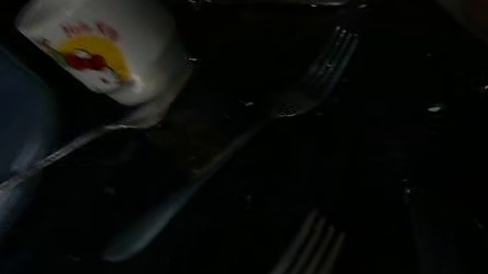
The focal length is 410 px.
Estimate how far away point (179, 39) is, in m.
0.297
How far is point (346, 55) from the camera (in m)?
0.231
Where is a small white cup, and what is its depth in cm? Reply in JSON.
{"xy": [98, 20], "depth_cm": 24.4}
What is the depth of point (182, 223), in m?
0.209
